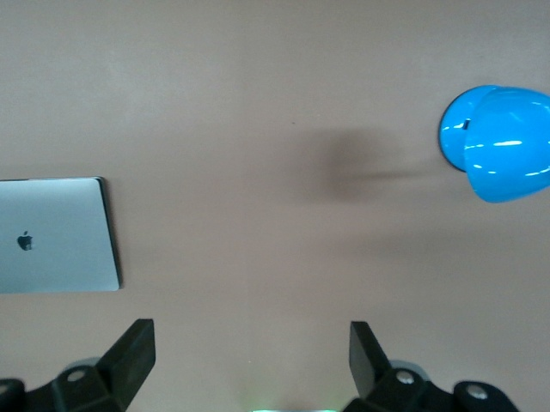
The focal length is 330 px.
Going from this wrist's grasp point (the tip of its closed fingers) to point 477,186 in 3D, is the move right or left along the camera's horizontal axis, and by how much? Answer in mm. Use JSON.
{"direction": "right", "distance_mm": 218}

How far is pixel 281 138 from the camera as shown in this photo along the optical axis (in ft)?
1.818

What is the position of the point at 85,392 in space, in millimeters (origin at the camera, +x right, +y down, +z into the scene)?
(-57, 55, 97)

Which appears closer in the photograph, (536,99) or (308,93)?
(536,99)

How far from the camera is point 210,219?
587mm

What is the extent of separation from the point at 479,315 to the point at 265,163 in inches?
19.70

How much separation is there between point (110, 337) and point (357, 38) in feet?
2.299

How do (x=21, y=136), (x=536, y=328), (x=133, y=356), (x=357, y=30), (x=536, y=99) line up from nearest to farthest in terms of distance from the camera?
(x=133, y=356), (x=536, y=99), (x=357, y=30), (x=21, y=136), (x=536, y=328)

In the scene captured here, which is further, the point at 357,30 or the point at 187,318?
the point at 187,318

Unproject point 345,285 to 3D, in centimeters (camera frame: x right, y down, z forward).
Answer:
(12.6, 14.5, 61.6)

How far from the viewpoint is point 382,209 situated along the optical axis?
22.91 inches

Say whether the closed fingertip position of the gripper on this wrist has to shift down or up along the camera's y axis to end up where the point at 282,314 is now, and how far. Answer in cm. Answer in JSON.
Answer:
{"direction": "down", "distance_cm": 14.4}

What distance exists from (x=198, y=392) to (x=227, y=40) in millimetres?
665

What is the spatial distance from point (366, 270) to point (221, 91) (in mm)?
403

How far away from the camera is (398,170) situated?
1.857 ft

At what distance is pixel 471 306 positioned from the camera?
626mm

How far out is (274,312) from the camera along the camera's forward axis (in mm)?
630

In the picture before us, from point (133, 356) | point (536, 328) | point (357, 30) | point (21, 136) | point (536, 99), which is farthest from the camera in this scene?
point (536, 328)

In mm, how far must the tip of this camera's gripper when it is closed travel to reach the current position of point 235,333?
516

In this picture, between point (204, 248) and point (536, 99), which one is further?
point (204, 248)

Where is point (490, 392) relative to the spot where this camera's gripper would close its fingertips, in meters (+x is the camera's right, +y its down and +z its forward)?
(0.071, -0.007, -0.071)

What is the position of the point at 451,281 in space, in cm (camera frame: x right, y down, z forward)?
(32.4, 13.7, 61.4)

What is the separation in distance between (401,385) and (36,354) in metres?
0.791

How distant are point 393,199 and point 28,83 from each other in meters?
0.634

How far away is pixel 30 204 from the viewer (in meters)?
0.571

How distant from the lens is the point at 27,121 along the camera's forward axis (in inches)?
21.56

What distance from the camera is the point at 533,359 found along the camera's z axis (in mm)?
652
